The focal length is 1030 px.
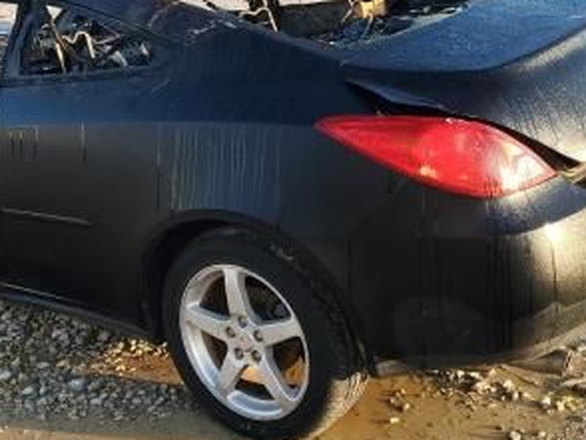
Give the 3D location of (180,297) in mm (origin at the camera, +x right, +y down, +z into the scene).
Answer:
(-375, 257, 3436)

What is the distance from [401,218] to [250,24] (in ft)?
2.82

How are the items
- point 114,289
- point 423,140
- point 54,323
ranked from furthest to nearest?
point 54,323 > point 114,289 > point 423,140

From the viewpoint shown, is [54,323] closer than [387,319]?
No

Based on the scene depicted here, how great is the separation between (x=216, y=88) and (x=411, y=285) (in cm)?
87

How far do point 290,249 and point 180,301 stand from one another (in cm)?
52

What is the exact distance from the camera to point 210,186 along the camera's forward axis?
3189mm

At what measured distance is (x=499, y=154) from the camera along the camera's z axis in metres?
2.93

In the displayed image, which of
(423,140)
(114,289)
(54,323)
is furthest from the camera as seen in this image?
(54,323)

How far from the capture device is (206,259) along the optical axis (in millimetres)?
3292

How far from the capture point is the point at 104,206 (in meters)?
3.51

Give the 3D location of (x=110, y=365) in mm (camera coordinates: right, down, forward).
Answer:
(-721, 573, 4085)

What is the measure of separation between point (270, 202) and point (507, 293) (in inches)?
28.7

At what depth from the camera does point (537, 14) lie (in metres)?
3.66

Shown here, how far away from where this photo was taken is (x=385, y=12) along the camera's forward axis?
14.8 feet

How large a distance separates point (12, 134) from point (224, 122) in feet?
3.23

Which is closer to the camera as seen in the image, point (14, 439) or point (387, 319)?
point (387, 319)

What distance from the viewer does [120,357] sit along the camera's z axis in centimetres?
414

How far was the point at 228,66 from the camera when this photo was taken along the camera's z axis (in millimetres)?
3244

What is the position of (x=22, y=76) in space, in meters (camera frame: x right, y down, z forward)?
(-1.00, -0.53, 3.76)

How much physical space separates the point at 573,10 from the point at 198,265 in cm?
161

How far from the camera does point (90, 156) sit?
3508 mm

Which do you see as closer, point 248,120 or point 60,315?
point 248,120
